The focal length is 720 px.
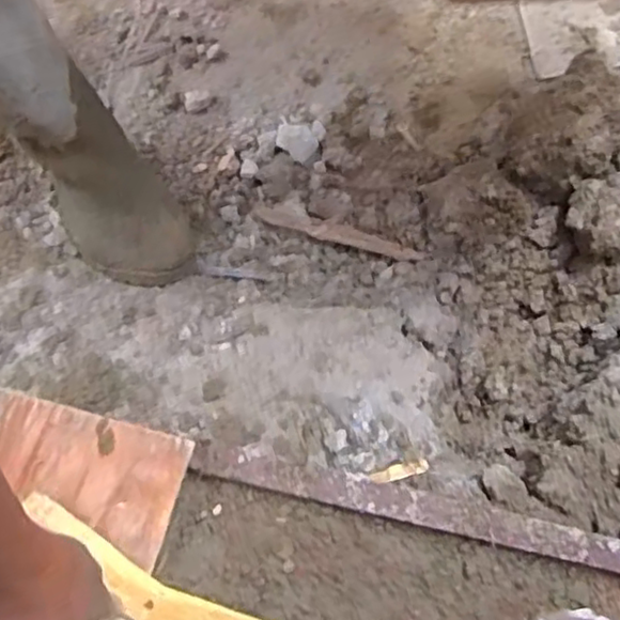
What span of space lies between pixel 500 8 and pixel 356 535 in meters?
0.69

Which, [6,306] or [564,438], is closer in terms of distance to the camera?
[564,438]

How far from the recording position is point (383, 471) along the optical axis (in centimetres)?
69.5

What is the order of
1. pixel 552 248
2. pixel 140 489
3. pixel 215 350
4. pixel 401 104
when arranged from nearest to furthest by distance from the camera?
pixel 140 489, pixel 215 350, pixel 552 248, pixel 401 104

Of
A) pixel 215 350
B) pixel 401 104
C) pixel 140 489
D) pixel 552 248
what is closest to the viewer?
pixel 140 489

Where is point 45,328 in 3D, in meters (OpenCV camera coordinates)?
(-0.260, 0.017, 0.742)

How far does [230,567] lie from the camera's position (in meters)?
0.63

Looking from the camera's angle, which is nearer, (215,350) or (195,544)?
(195,544)

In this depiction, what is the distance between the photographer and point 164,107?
2.956 feet

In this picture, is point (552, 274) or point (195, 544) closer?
point (195, 544)

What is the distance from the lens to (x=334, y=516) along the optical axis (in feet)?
2.09

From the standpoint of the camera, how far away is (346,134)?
34.41 inches

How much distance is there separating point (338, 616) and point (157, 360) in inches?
11.26

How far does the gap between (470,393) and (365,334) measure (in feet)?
0.49

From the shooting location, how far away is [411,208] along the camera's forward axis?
0.84m

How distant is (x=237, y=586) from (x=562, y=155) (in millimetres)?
533

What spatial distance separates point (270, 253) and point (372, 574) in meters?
0.36

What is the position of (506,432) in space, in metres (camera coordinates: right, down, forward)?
(0.210, 0.130, 0.763)

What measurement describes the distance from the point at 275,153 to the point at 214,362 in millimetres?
286

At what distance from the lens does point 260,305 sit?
29.50 inches

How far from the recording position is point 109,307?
756mm

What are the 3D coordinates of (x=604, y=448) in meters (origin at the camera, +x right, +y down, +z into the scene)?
(0.272, 0.127, 0.652)

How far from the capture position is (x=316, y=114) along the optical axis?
886 mm
